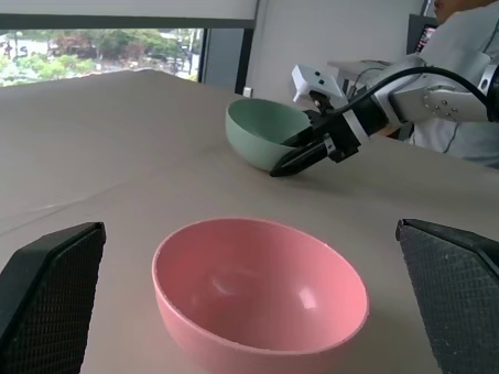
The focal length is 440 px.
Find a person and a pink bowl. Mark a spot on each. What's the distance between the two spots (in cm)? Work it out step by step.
Person: at (483, 20), depth ~ 92.7 cm
Pink bowl: at (259, 298), depth ~ 31.5 cm
Offset across the image ~ 71.2 cm
Depth offset = 92.7 - 31.5 = 61.2 cm
Distance = sqrt(offset across the image**2 + depth offset**2) = sqrt(71.2**2 + 61.2**2) = 93.9 cm
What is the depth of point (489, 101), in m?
0.389
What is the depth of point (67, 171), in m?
0.473
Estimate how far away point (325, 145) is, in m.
0.481
